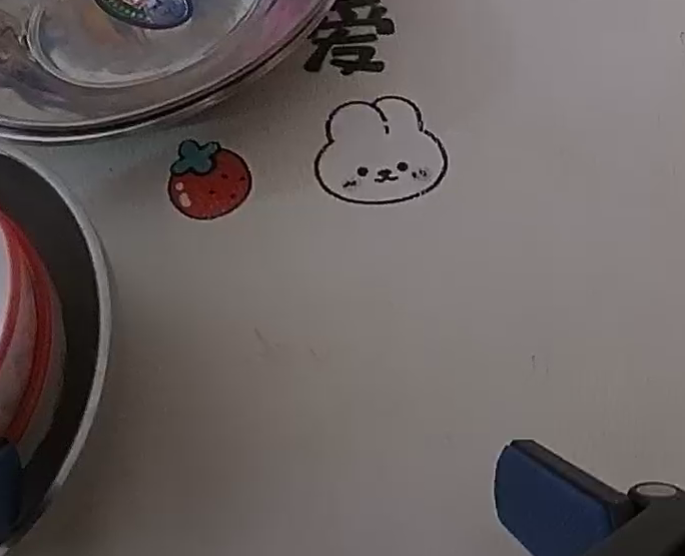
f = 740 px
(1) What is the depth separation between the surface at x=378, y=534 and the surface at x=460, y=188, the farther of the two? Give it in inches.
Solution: 1.6in behind.
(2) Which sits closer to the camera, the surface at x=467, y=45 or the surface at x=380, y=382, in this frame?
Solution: The surface at x=380, y=382 is the nearer one.
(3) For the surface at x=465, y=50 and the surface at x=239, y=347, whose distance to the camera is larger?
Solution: Probably the surface at x=465, y=50.
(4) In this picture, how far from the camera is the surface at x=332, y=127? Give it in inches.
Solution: That's 9.4in.
